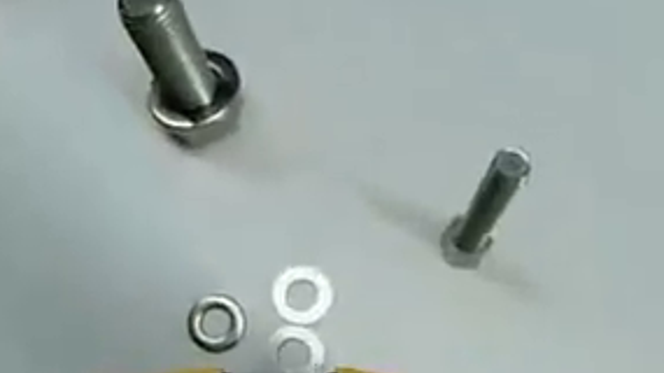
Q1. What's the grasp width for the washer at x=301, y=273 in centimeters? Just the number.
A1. 1.9

